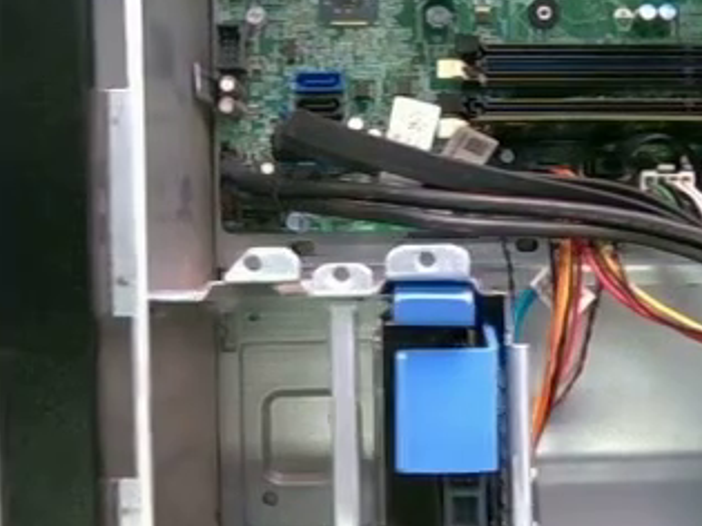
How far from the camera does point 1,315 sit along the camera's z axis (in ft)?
0.58

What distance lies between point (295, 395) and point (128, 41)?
0.615ft

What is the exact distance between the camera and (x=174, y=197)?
293 mm

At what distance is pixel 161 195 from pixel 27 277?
0.11 metres

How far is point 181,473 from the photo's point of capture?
11.38 inches

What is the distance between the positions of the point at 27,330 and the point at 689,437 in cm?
25.5

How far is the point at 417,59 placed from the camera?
328 millimetres

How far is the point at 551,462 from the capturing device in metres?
0.34

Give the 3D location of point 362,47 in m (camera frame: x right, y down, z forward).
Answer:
(0.005, -0.079, 0.331)

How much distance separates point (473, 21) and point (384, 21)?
3.3 cm

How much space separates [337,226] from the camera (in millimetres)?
329

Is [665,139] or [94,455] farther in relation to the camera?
[665,139]

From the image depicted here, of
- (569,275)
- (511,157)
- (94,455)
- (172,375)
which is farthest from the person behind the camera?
(511,157)

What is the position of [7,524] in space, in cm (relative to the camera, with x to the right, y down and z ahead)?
(-6.5, 5.0, 17.5)

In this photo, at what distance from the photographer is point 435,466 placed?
0.603 ft

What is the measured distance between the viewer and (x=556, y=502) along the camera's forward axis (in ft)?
1.10

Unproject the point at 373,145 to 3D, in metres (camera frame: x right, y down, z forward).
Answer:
(0.007, -0.034, 0.261)

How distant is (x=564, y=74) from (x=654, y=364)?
0.385 ft

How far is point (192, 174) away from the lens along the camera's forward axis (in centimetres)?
31.3

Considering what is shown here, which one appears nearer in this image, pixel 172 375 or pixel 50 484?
pixel 50 484

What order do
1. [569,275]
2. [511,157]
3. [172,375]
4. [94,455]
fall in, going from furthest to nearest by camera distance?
[511,157] > [172,375] > [569,275] > [94,455]

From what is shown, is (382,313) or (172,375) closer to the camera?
(382,313)
